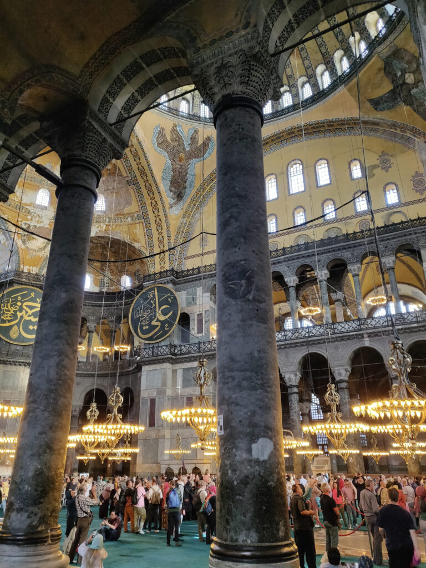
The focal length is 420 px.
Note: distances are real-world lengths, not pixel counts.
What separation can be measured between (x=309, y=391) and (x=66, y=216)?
1705 cm

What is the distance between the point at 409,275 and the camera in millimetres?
19172

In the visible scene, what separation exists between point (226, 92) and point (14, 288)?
555 inches

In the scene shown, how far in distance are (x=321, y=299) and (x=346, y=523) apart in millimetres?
7606

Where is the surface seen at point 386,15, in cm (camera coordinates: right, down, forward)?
(512, -791, 1236)

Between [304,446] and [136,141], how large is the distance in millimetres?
12905

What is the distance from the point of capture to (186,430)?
48.6 feet

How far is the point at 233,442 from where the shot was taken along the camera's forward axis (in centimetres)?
267

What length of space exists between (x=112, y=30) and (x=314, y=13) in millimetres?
2252

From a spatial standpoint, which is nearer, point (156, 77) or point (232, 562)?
point (232, 562)

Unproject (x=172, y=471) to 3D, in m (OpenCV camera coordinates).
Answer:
(-1.37, 6.36, 14.25)

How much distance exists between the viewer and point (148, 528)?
8141mm

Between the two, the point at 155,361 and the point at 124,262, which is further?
the point at 124,262

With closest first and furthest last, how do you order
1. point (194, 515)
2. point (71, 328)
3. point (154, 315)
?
1. point (71, 328)
2. point (194, 515)
3. point (154, 315)

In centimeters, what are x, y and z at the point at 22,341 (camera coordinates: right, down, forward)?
(-704, 212, 1551)

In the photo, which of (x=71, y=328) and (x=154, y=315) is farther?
(x=154, y=315)

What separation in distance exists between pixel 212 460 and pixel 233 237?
43.4 feet

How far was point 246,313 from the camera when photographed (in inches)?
117

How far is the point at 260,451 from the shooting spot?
2.62 m

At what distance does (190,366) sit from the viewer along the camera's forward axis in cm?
1577

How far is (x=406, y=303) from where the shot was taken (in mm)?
22625

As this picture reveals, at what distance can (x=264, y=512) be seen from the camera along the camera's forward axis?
2.49 m

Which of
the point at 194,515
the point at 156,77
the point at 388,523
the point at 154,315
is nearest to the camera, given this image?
the point at 388,523
